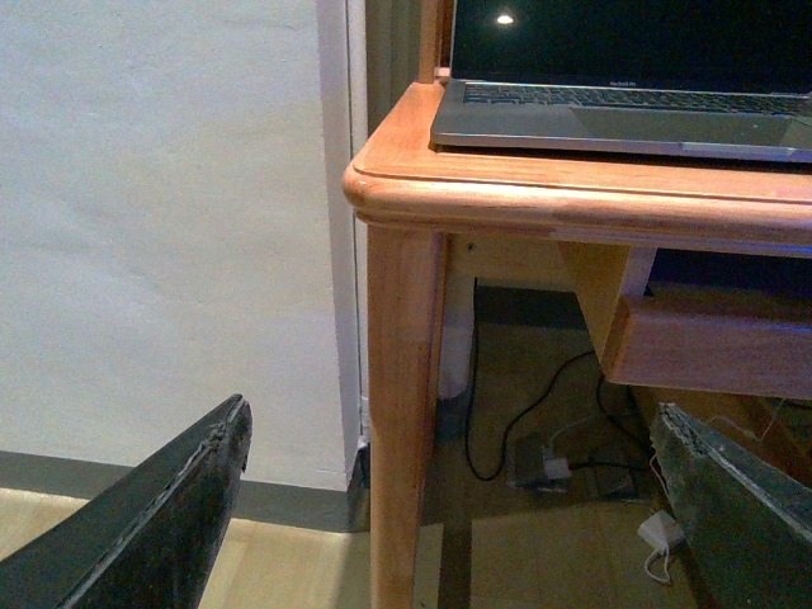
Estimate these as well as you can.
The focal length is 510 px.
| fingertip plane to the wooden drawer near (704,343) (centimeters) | 14.4 |
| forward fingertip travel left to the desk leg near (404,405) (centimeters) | 18.8 |
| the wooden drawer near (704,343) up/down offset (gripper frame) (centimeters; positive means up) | -7.8 |
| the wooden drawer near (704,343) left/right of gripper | right |
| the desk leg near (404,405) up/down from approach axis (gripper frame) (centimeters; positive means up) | -15.7 |
